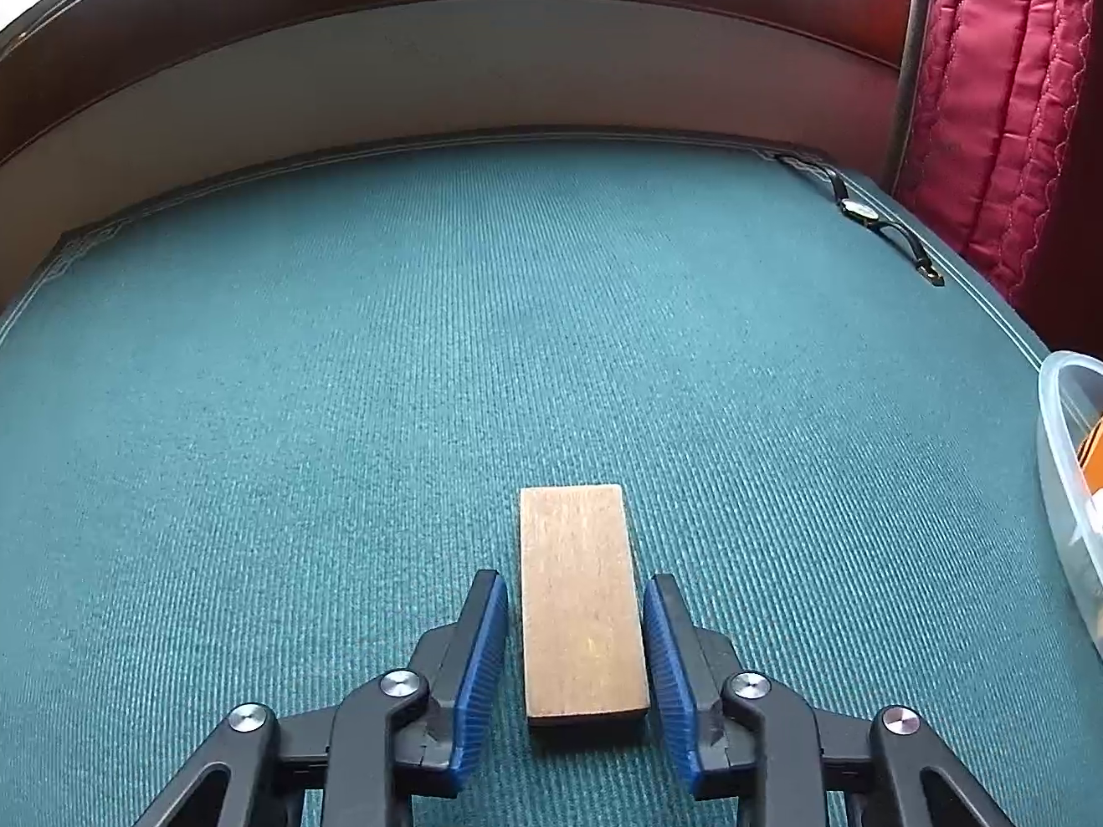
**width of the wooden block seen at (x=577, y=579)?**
Maybe 26 mm.

